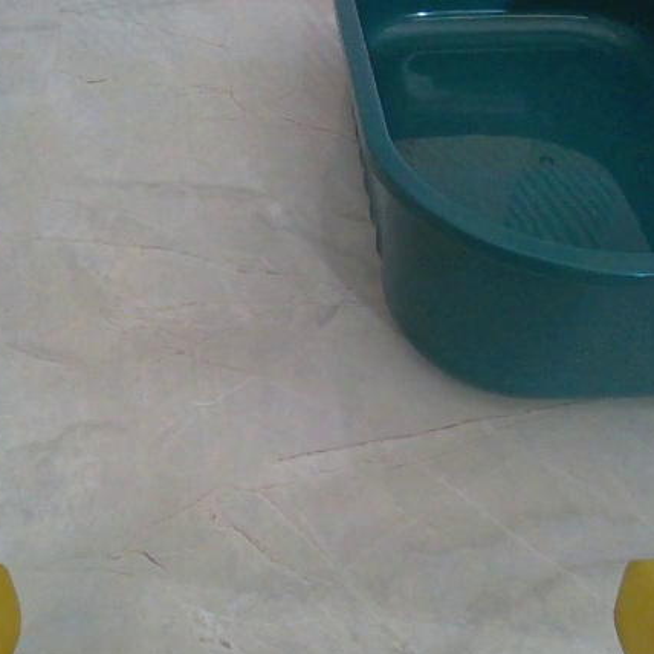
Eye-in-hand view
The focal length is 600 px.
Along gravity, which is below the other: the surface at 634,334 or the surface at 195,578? The surface at 195,578 is lower.
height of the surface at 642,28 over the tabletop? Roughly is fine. It's 16 millimeters up.
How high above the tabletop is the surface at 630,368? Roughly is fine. Its height is 23 millimeters.
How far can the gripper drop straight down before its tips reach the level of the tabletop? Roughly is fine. I'd estimate 47 millimeters.
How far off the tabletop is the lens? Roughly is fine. The camera is at 143 millimeters.
